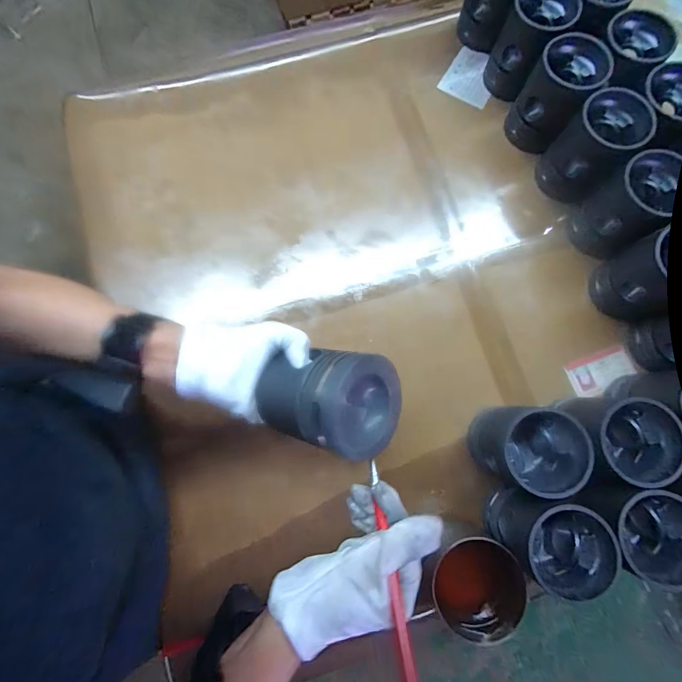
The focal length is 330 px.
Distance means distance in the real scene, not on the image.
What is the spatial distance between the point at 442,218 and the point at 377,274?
135 mm

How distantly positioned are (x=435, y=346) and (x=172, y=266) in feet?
1.331

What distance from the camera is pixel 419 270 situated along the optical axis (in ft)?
1.631

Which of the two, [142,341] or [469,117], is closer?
[142,341]

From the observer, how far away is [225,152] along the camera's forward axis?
0.551m

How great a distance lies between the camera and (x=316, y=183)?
20.55 inches

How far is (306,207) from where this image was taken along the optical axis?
20.36 inches

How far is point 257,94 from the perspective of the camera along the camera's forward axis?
564 millimetres

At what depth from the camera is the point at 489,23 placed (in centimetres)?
55.2

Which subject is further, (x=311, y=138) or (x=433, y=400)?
(x=311, y=138)

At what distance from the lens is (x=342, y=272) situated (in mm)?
504

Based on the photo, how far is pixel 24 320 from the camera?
0.281 metres

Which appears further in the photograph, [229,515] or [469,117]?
[469,117]

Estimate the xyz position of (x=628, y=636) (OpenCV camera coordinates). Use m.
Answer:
(1.166, 1.198, 1.360)

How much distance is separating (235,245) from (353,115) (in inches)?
11.87

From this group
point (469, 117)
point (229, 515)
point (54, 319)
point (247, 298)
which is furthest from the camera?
point (469, 117)

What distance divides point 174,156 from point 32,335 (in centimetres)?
39.5

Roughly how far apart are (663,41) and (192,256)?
0.746 meters

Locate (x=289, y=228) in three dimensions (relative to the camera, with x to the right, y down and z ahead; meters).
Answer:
(-0.079, -0.173, 0.516)

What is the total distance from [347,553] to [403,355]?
281mm

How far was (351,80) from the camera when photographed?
1.913ft

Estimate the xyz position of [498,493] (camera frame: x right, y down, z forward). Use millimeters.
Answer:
(207, 200, 438)

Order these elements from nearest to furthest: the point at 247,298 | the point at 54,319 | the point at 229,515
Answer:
the point at 54,319 < the point at 229,515 < the point at 247,298
